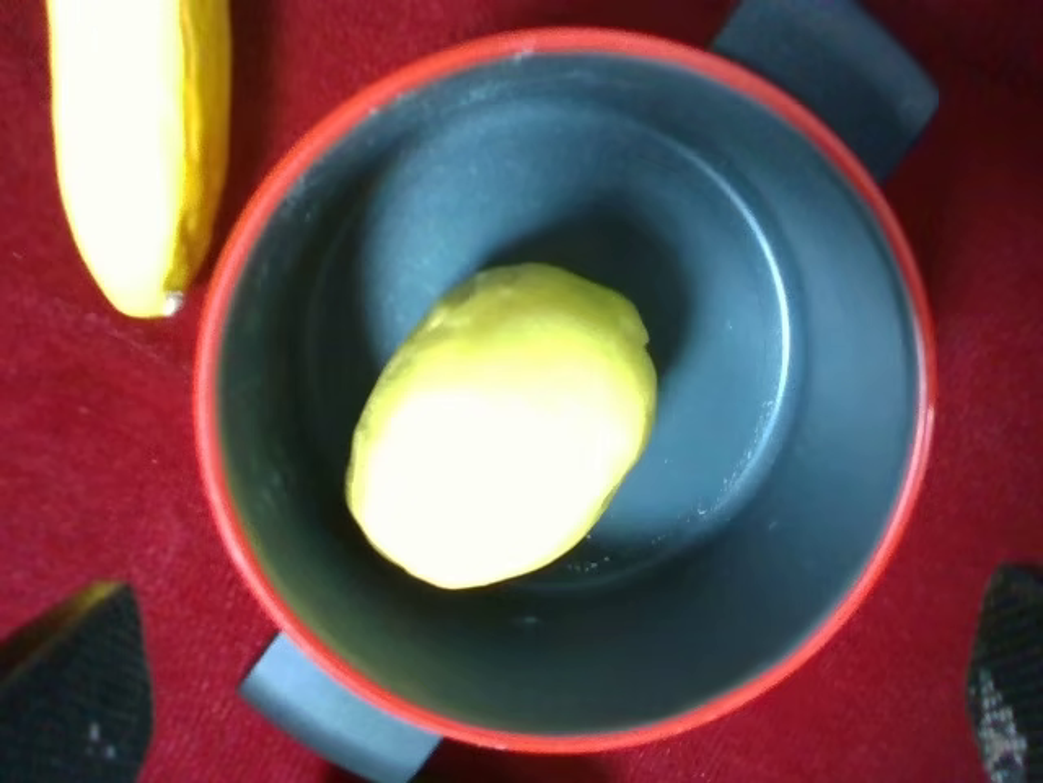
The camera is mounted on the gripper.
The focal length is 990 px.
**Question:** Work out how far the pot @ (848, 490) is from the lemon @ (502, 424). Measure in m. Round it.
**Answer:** 0.08 m

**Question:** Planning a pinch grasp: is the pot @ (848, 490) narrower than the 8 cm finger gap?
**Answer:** No

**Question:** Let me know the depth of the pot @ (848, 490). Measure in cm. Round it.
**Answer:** 23 cm

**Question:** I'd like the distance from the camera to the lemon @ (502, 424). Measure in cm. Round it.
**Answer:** 21 cm

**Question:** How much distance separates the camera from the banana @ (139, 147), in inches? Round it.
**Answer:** 9 in

